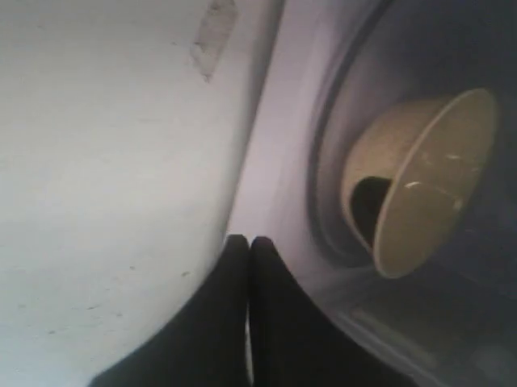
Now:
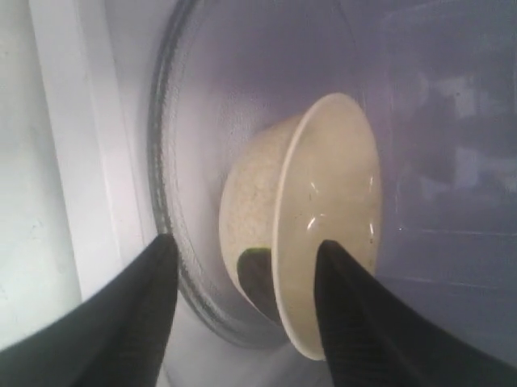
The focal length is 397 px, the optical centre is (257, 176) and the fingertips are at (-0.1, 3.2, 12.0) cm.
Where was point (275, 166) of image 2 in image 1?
[418, 125]
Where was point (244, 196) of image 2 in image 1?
[383, 140]
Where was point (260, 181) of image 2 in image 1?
[401, 133]
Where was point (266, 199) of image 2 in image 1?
[403, 146]
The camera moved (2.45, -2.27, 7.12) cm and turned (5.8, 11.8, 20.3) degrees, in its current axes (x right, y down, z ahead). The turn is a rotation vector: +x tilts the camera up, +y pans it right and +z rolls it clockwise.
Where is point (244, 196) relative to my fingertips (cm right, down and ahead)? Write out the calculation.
Same point in image 1: (383, 140)
Lens distortion: small
Without the rotation = (383, 140) rotated by (-5.8, -11.8, -20.3) degrees = (286, 155)
Parallax in x = 286 - 244 = 42 px
Pixels from centre = 286 - 257 = 29 px
Depth = (focal length × move right - pixels from centre × move ahead) / parallax = (397 × 2.45 - 29 × 7.12) / 42 = (972.65 - 206.48) / 42 = 766.17 / 42 = 18.2 cm
Right of the camera = (x - centre x) × depth / focal length = (244 - 257) × 18.2 / 397 = -0.6 cm
Down from the camera = (y - centre y) × depth / focal length = (196 - 176) × 18.2 / 397 = 0.9 cm
From the fingertips = (right, down, depth) - fingertips = (-0.6, 0.9, 18.2) - (-0.1, 3.2, 12.0) = (-0.5, -2.3, 6.2) cm
Would the fingertips close on that exact spot? no
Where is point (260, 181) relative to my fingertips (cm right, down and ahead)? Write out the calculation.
Same point in image 1: (401, 133)
Lens distortion: small
Without the rotation = (401, 133) rotated by (-5.8, -11.8, -20.3) degrees = (299, 143)
Parallax in x = 299 - 260 = 39 px
Pixels from centre = 299 - 257 = 42 px
Depth = (focal length × move right - pixels from centre × move ahead) / parallax = (397 × 2.45 - 42 × 7.12) / 39 = (972.65 - 299.04) / 39 = 673.61 / 39 = 17.3 cm
Right of the camera = (x - centre x) × depth / focal length = (260 - 257) × 17.3 / 397 = 0.1 cm
Down from the camera = (y - centre y) × depth / focal length = (181 - 176) × 17.3 / 397 = 0.2 cm
From the fingertips = (right, down, depth) - fingertips = (0.1, 0.2, 17.3) - (-0.1, 3.2, 12.0) = (0.2, -3.0, 5.3) cm
Would the fingertips close on that exact spot? no
